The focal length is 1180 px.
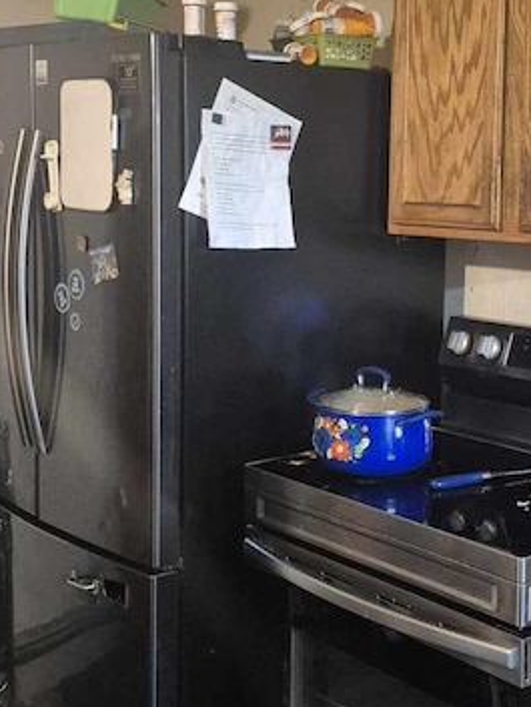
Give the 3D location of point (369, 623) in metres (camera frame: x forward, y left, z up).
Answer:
(2.24, -0.20, -0.51)

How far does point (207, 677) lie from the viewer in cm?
260

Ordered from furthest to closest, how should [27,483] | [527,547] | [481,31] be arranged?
[27,483], [481,31], [527,547]

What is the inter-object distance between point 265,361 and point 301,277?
0.21 meters

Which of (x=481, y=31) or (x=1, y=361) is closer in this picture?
(x=481, y=31)

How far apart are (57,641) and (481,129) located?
154 centimetres

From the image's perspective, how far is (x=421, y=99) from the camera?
2.58m

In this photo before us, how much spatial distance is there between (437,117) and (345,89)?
0.80 ft

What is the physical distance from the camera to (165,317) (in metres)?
2.44

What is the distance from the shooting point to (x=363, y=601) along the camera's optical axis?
2.21 meters

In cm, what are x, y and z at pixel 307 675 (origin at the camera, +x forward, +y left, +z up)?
(251, -9, -67)

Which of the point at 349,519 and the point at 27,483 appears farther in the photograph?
the point at 27,483

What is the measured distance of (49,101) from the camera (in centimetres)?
269

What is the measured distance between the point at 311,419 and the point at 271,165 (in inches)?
23.0

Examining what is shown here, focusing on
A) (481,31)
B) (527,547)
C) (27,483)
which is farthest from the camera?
(27,483)

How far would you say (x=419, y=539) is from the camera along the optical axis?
206cm

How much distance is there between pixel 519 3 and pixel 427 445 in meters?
0.93

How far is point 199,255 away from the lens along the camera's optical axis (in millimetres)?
2457

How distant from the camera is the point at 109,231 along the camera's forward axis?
254 cm

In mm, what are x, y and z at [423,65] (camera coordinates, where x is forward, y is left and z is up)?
(2558, -350, 638)

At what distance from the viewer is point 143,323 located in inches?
96.9

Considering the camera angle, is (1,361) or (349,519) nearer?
(349,519)

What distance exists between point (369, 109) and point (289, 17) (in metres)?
0.93
